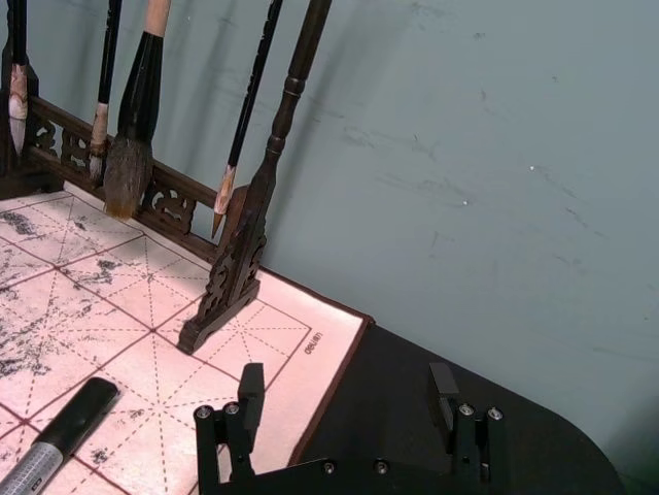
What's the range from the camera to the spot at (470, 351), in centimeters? 43.0
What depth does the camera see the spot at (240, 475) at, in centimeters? 11.7
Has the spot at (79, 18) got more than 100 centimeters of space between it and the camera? No
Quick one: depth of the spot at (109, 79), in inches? 12.2
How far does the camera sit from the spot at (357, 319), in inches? 16.9
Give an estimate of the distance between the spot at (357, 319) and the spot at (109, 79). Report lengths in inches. 12.2
